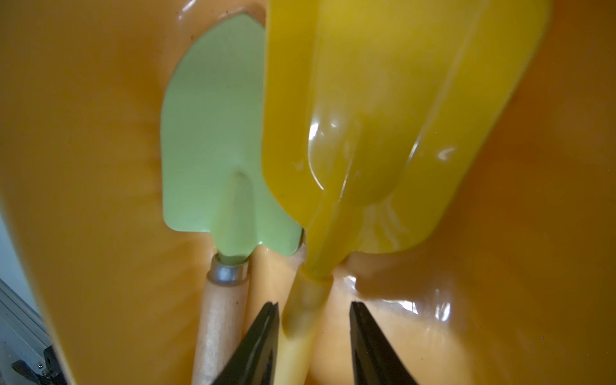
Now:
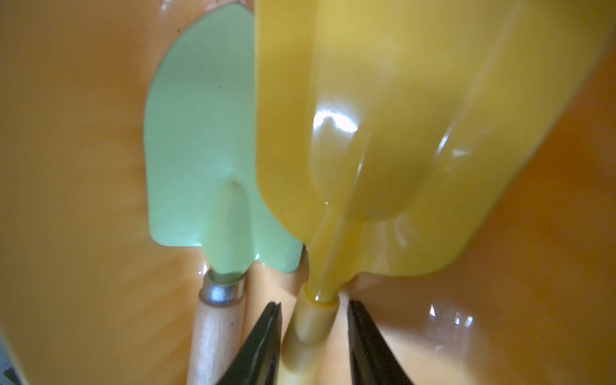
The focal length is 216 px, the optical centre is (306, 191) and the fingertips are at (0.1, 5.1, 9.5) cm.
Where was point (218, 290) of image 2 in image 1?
[225, 270]
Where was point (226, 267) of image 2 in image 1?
[232, 251]
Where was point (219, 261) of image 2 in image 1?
[226, 245]
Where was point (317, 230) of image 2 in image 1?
[314, 214]
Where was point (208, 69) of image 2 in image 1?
[217, 73]
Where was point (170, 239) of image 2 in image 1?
[182, 225]
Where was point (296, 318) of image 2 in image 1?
[295, 291]
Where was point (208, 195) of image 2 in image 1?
[216, 185]
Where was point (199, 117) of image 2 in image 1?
[209, 115]
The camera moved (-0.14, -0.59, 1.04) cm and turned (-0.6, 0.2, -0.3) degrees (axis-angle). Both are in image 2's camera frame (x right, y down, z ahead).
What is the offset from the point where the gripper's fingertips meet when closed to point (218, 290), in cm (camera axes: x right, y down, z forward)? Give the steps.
Same point in image 1: (225, 270)
Lens distortion: small
With the camera's turn undone = (225, 270) rotated by (0.6, -0.2, 0.3) degrees = (224, 267)
Shift in y = 267 - 290 = -23 px
Pixels from centre = 267 - 191 = 76 px
Depth = (focal length * move down - pixels from centre * move ahead) / shift = (216 * (-0.59) - 76 * 1.04) / (-23) = (-127.44 - 79.04) / (-23) = -206.48 / (-23) = 9.0 cm
Right of the camera ≈ -3.7 cm
Down from the camera ≈ 3.8 cm
From the fingertips = (right, down, depth) - fingertips = (-3.7, 3.8, 9.0) - (0.1, 5.1, 9.5) = (-3.8, -1.3, -0.5) cm
Between the fingers? maybe
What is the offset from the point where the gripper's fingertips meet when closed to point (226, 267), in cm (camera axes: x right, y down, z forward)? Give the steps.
Same point in image 1: (232, 251)
Lens distortion: small
With the camera's turn undone = (232, 251) rotated by (0.6, -0.2, 0.3) degrees = (231, 248)
Shift in y = 248 - 267 = -19 px
Pixels from centre = 248 - 191 = 57 px
Depth = (focal length * move down - pixels from centre * move ahead) / shift = (216 * (-0.59) - 57 * 1.04) / (-19) = (-127.44 - 59.28) / (-19) = -186.72 / (-19) = 9.8 cm
Right of the camera ≈ -3.7 cm
Down from the camera ≈ 3.2 cm
From the fingertips = (right, down, depth) - fingertips = (-3.7, 3.2, 9.8) - (0.1, 5.1, 9.5) = (-3.8, -1.9, 0.3) cm
Between the fingers? maybe
